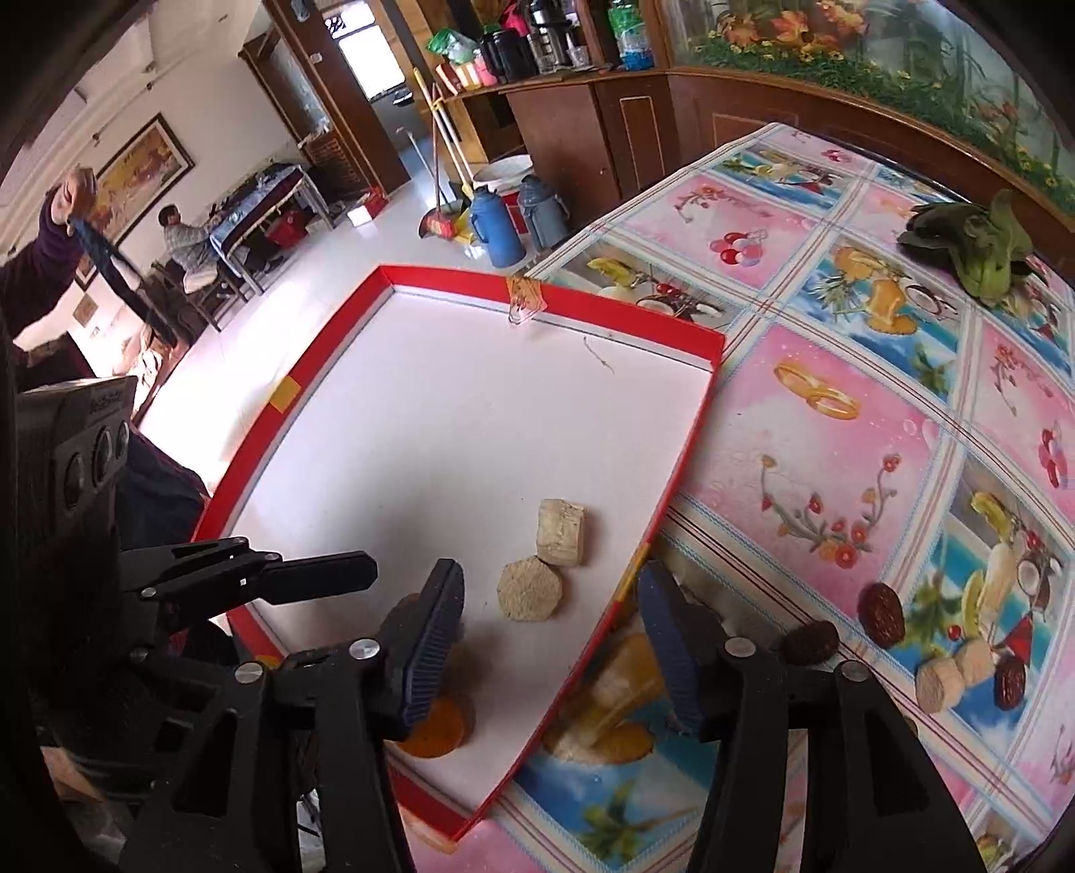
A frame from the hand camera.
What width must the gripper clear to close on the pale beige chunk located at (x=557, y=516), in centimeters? 2 cm.
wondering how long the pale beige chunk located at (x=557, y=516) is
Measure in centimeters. 3 cm.
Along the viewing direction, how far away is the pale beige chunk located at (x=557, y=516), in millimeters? 163 mm.
